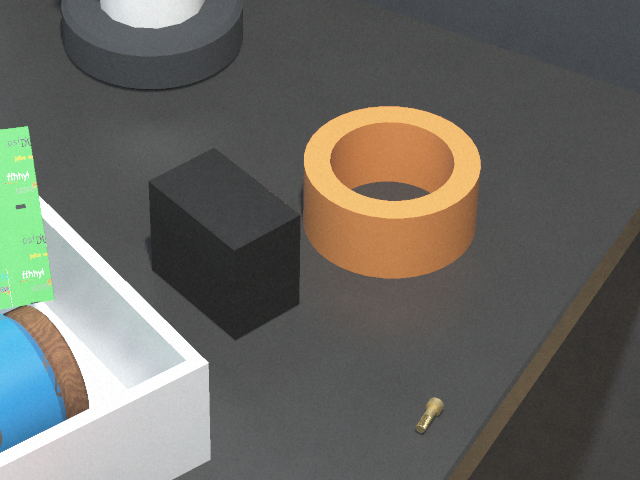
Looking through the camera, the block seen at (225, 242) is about 135 cm away.
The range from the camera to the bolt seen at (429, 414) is 134 cm.
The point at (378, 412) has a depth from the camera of 135 cm.
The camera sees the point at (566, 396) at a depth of 178 cm.
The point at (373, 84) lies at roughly 158 cm from the camera.
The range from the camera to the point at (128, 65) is 155 cm.
